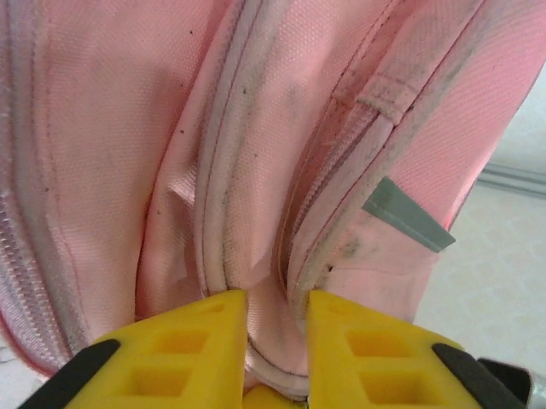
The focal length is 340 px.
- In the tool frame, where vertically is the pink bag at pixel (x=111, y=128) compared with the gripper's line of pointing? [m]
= 0.051 up
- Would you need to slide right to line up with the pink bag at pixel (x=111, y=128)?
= nope
